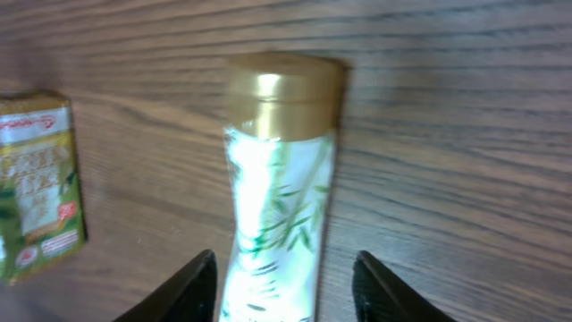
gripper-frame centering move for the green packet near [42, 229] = left: 19 cm and down: 7 cm
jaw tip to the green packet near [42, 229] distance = 23 cm
